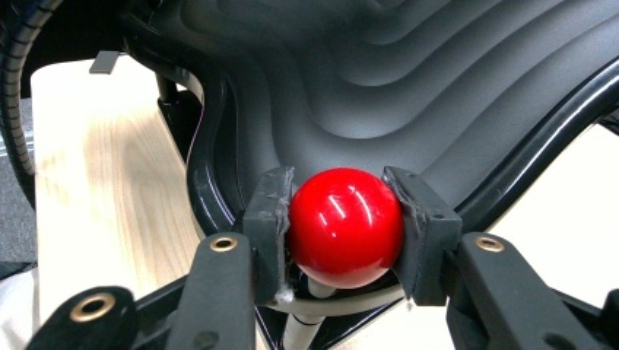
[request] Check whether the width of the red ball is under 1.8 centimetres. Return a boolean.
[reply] false
